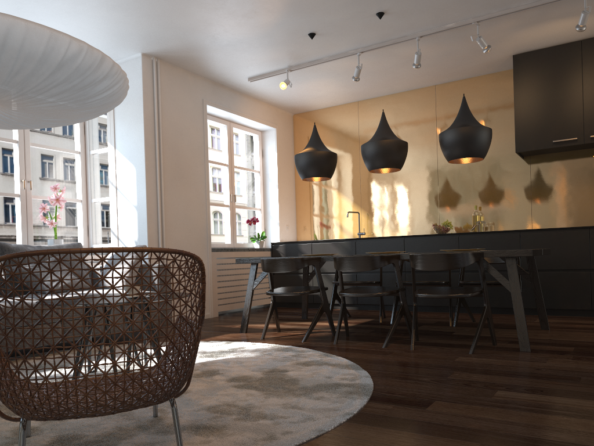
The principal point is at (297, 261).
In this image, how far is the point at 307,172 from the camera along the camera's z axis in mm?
4759

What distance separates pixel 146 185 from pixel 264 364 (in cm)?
279

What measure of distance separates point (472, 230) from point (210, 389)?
459cm

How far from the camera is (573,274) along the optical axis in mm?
5075

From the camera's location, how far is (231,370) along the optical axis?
306 cm

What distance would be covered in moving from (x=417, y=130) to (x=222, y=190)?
46.2 metres

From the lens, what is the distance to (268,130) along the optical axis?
7271mm

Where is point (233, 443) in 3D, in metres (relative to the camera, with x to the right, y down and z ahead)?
(-0.23, 0.65, 1.84)

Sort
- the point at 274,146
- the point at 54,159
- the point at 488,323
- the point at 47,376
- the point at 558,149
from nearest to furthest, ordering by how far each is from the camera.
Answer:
the point at 47,376 → the point at 488,323 → the point at 558,149 → the point at 274,146 → the point at 54,159

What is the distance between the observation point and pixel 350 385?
262 centimetres

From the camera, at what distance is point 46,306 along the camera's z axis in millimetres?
3671

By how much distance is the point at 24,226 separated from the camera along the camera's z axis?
5098 millimetres

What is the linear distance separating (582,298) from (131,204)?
4.64 meters

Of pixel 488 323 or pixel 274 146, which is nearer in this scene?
pixel 488 323

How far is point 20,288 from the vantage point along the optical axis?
169 inches

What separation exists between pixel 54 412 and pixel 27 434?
59 centimetres

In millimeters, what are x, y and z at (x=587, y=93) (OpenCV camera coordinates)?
(2929, -1697, 5175)

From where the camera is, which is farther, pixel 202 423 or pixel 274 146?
pixel 274 146

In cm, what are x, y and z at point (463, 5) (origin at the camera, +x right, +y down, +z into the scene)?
(143, -220, 440)

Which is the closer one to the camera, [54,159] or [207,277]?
[207,277]

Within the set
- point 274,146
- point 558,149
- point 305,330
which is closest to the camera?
point 305,330

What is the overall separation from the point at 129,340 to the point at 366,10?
11.2 feet

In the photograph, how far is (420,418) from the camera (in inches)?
82.4
